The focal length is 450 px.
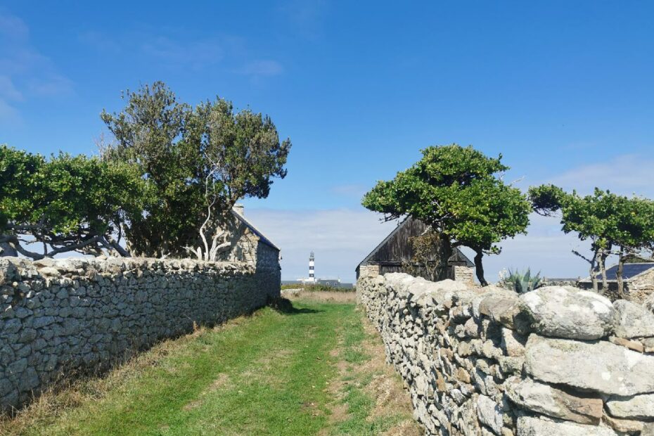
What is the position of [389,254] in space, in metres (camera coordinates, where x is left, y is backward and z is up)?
(-4.45, -31.61, -2.61)

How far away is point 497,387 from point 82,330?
7940 millimetres

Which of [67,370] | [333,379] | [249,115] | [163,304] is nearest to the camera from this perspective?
[67,370]

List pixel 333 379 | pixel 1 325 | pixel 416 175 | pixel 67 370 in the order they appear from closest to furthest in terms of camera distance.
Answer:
1. pixel 1 325
2. pixel 67 370
3. pixel 333 379
4. pixel 416 175

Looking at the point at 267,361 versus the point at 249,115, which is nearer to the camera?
the point at 267,361

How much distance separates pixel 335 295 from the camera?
41.7 metres

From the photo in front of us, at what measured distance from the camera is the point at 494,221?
19.7m

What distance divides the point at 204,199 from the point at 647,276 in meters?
27.1

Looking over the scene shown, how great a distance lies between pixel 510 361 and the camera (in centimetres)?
366

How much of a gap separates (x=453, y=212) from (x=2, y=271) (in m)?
16.3

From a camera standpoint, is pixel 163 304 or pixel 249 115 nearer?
pixel 163 304

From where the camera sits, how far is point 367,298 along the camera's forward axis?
18906mm

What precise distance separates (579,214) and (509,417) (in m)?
26.7

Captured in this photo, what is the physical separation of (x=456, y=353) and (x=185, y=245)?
24247 millimetres

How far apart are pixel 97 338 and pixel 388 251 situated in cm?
2420

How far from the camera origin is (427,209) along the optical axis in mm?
20172

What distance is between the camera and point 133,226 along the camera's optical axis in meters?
26.3

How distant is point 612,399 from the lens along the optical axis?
313 centimetres

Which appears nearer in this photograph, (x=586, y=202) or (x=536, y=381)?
(x=536, y=381)

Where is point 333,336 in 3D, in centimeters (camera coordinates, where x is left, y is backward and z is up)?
(-23, -1559, -414)

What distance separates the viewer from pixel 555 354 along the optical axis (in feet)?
10.5

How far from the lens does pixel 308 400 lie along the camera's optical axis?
8.78 metres

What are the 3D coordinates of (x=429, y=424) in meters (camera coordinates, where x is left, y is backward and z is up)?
(-1.37, -5.97, -2.76)
